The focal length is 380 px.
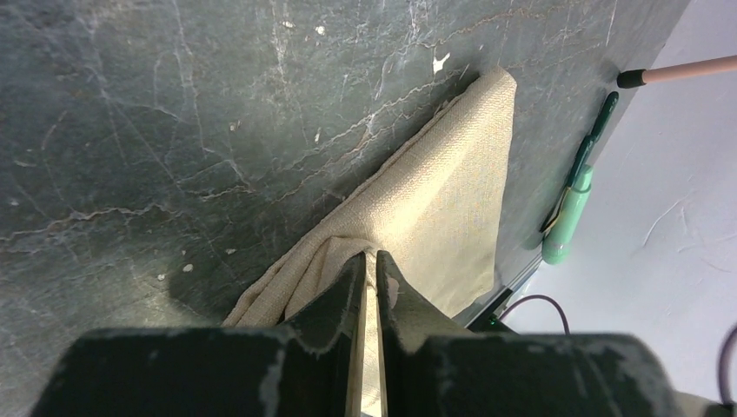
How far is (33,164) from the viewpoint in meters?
0.070

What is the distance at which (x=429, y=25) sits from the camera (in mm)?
134

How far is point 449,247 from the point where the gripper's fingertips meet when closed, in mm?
106

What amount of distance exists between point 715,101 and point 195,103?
74.0cm

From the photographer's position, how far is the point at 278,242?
0.440ft

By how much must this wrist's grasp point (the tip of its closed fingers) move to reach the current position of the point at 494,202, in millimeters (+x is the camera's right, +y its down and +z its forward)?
(80, -23, 94)

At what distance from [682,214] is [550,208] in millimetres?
272

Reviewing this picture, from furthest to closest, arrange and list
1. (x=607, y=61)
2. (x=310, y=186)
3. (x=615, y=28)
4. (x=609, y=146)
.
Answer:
1. (x=609, y=146)
2. (x=607, y=61)
3. (x=615, y=28)
4. (x=310, y=186)

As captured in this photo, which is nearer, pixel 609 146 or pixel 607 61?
pixel 607 61

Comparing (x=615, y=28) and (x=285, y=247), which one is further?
(x=615, y=28)

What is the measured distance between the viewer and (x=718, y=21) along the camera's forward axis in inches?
21.00

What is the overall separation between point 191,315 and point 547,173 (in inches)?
15.24

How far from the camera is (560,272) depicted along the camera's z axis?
0.792m

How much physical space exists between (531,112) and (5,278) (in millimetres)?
276

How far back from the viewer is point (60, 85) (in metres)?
0.067

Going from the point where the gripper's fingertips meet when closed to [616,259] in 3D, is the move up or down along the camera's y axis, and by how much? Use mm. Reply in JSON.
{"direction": "down", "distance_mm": 76}

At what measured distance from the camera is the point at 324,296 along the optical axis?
0.096 m

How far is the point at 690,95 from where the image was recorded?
575 millimetres

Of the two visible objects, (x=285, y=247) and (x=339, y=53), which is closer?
(x=339, y=53)

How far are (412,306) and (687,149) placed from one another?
0.715 meters

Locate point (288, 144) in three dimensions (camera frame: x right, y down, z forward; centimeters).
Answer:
(-2.6, -2.0, 11.4)

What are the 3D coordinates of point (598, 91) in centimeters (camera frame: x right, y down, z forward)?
(23.2, -12.3, 38.7)

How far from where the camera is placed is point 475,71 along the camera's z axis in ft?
0.577

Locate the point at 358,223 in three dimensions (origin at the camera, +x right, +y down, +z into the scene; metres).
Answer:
(-0.006, 0.005, 0.148)

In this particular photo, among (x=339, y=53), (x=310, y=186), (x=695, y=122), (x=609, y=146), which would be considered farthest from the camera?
(x=609, y=146)

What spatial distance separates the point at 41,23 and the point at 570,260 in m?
0.854

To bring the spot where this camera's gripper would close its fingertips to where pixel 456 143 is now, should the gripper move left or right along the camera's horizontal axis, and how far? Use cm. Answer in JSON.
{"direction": "right", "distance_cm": 3.7}
